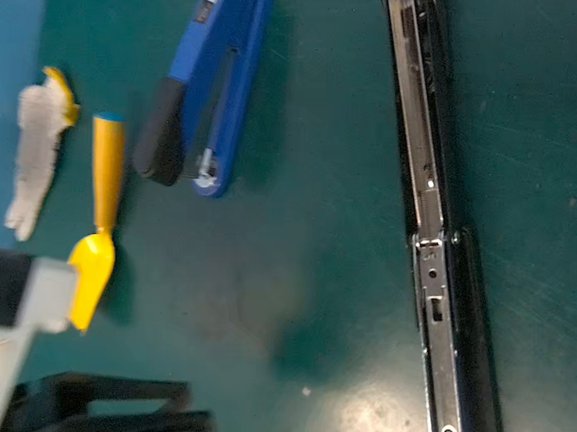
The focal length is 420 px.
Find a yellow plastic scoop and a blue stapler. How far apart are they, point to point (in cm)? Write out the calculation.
Yellow plastic scoop: pixel (91, 258), depth ≈ 41.3 cm
Blue stapler: pixel (212, 74), depth ≈ 28.4 cm
Difference across the image ≈ 19.5 cm
Depth difference = 41.3 - 28.4 = 12.9 cm
Straight-line distance = √(difference across the image² + depth difference²) = √(19.5² + 12.9²) = 23.4 cm
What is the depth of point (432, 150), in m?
0.20
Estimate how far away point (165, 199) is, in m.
0.37
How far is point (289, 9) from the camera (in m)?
0.29
